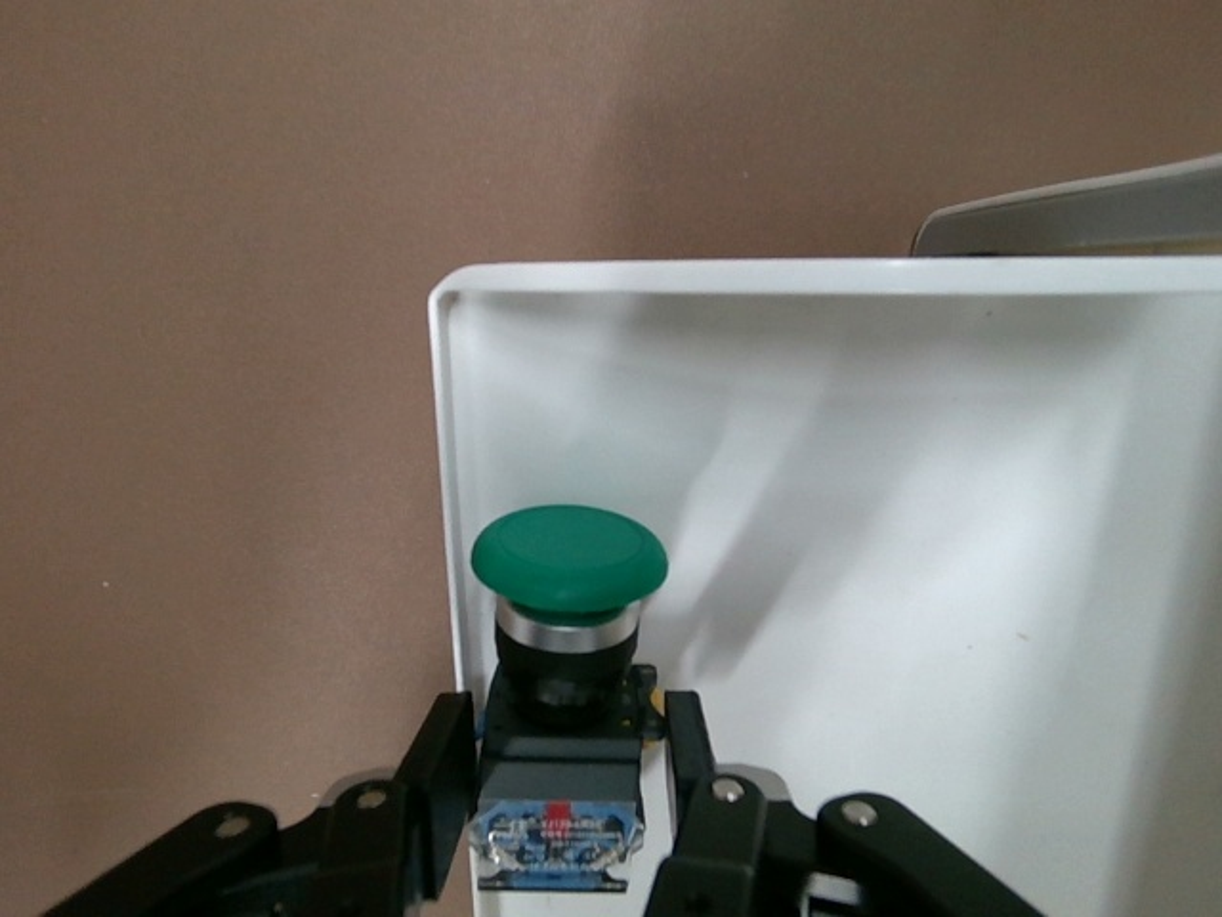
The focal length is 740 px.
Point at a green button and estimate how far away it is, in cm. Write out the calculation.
Pixel: (569, 564)
Endpoints: (472, 565), (667, 565)
Apparent span = 667 - 472 = 195 px
Real span: about 3.6 cm
Distance = focal length * real span / apparent span = 740 * 3.6 / 195 = 13.7 cm
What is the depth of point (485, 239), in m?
0.226
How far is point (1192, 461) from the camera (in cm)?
15.3
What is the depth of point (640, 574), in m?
0.137
